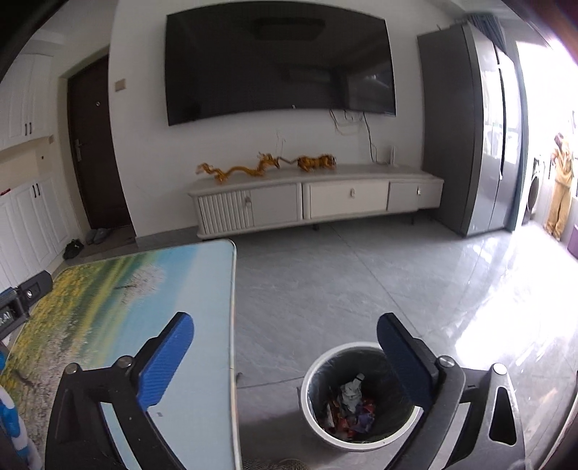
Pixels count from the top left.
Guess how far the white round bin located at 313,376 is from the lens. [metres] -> 0.402
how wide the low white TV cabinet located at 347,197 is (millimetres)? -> 324
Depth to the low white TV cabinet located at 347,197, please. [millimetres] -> 1311
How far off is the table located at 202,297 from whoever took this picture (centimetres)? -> 33.2
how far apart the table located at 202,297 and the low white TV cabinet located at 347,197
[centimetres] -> 117.8
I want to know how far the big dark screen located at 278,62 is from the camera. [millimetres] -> 987
